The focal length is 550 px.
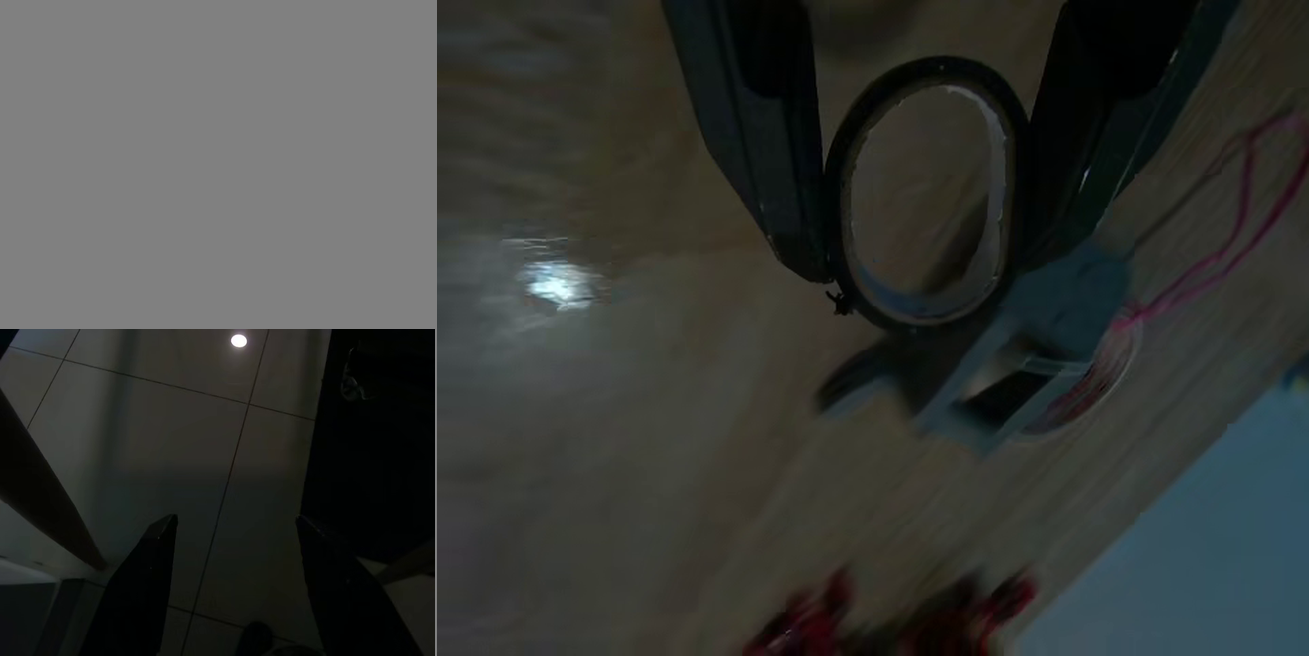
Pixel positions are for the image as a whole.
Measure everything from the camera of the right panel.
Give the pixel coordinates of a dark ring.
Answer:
(923,190)

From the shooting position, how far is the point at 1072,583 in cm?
82.8
